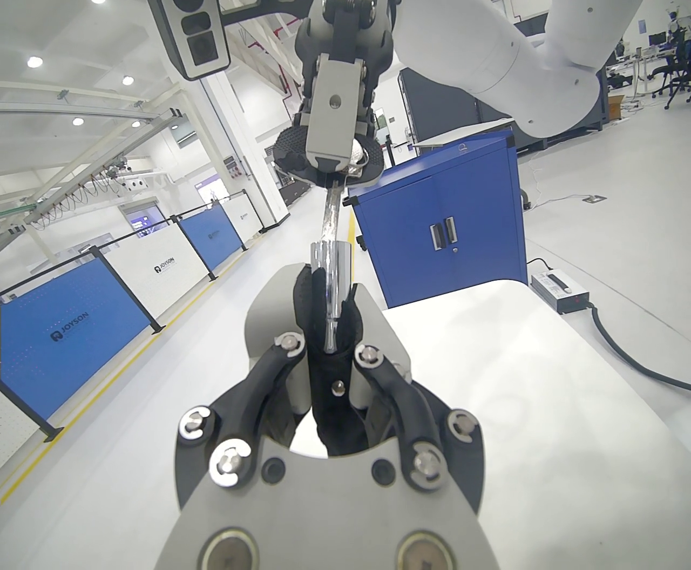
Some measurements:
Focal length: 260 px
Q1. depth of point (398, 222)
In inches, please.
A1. About 40.6 inches.

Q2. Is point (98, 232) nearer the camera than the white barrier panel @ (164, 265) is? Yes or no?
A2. No.

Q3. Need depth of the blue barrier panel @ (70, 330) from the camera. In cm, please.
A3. About 234.6 centimetres.

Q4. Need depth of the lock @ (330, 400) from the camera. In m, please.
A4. About 0.107 metres.

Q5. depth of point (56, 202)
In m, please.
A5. About 4.607 metres.

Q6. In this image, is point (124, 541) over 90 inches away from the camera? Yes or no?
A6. No.

